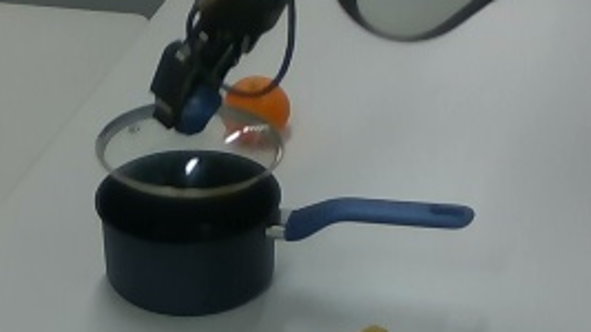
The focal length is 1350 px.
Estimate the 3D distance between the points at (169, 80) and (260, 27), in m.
0.084
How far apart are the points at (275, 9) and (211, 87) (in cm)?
15.1
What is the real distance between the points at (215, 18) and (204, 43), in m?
0.024
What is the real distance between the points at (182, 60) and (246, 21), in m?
0.059
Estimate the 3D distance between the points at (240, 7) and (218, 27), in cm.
2.8
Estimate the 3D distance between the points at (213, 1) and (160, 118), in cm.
13.0
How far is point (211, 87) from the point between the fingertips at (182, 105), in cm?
3.3
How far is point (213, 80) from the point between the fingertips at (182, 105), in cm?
3.6
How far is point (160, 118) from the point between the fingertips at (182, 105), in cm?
4.3
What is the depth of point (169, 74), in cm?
108.9
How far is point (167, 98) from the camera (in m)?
1.112
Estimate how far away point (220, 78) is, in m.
1.188
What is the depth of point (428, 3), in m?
0.897
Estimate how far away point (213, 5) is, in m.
1.060
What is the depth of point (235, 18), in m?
1.059
